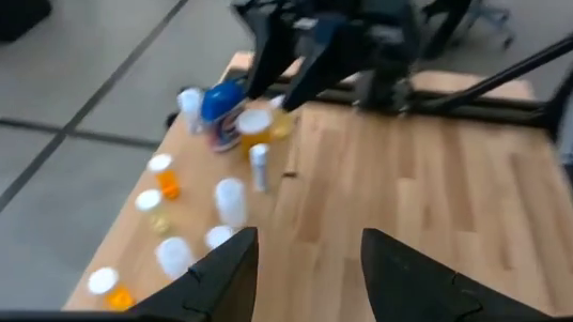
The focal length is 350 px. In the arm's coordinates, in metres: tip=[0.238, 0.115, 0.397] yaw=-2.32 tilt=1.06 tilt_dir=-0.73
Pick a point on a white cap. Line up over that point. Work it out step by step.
White cap: at (103, 279)
Spot straight below the gripper: below the image
Gap right in the image ≈ -0.191 m
Gap up in the image ≈ 0.090 m
Image right, in the arm's axes = (cos(yaw), sin(yaw)) = (cos(-2.32), sin(-2.32)) = (-0.681, -0.732)
Image up, in the arm's axes = (-sin(yaw), cos(yaw)) = (0.732, -0.681)
Move = gap right × image right + gap up × image up = -0.191 × (-0.681, -0.732) + 0.090 × (0.732, -0.681) = (0.196, 0.079) m
New position = tip + move = (0.238, 0.115) + (0.196, 0.079) = (0.434, 0.194) m
Distance to move = √(0.196² + 0.079²) = 0.211 m
Lined up before the move (within 0.02 m)? 0.211 ≥ 0.02, so no
